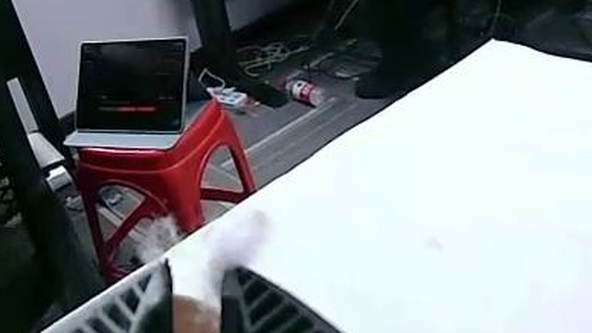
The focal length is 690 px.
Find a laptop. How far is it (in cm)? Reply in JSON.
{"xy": [131, 83], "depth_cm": 136.9}
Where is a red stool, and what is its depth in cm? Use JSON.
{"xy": [167, 177], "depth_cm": 131.3}
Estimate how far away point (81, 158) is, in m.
1.374
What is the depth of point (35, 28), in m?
2.094
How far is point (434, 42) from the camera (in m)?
2.090
